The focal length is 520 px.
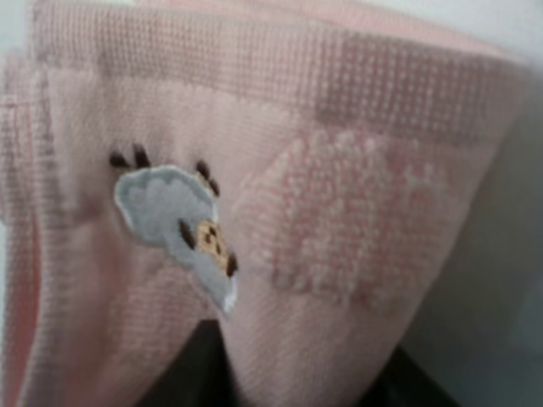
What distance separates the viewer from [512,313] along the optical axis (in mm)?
101

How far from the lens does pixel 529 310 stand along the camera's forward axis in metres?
0.099

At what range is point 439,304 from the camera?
0.109 metres

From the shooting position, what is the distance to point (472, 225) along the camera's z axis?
103mm

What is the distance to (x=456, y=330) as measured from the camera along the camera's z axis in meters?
0.107

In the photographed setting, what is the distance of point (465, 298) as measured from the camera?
10.5 cm

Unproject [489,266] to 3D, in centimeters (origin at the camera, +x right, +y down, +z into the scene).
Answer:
(4.2, 1.2, 10.2)

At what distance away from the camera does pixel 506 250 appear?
100 millimetres

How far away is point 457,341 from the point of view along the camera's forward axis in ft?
0.351

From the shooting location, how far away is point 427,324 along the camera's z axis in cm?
11.0

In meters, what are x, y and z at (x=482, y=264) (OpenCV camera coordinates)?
(0.041, 0.012, 0.103)

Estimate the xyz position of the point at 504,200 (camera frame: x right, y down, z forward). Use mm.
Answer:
(44, -1, 100)
